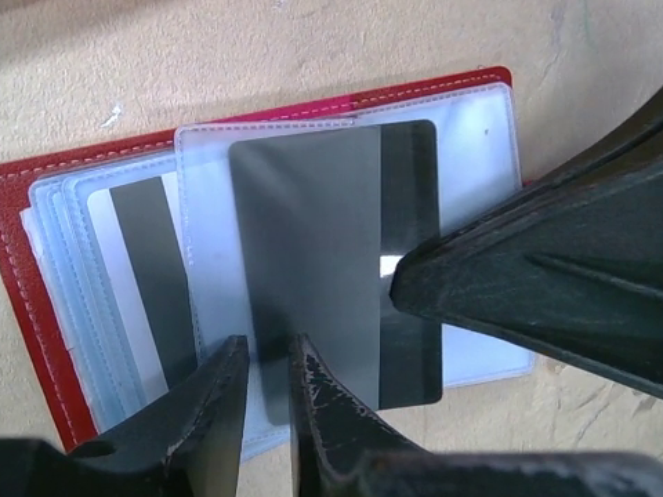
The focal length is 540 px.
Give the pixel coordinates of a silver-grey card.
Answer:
(125,294)

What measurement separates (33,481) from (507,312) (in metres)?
0.139

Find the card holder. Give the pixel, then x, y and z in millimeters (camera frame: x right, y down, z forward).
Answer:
(10,267), at (-80, 5, 128)

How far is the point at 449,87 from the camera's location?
17.5 centimetres

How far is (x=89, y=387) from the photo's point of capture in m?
0.137

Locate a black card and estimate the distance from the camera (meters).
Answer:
(412, 196), 0.162 meters

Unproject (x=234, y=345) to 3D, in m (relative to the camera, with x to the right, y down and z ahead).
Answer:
(-0.024, 0.024, 0.131)

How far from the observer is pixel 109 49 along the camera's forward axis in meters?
0.130

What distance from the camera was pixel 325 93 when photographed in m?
0.158

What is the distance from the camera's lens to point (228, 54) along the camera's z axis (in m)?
0.144

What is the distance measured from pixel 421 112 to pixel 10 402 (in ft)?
0.467

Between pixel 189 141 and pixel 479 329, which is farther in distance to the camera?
pixel 479 329

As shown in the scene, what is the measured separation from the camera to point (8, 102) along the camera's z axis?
12.3 cm

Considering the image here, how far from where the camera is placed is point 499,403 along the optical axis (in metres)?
0.218

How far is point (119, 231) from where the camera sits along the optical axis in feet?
0.425

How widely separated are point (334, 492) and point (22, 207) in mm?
116

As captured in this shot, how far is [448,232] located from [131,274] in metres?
0.094

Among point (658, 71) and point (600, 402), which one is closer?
point (658, 71)

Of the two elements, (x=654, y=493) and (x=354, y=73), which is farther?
(x=354, y=73)

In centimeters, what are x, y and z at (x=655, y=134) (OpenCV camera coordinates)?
(7.8, -2.7, 13.4)
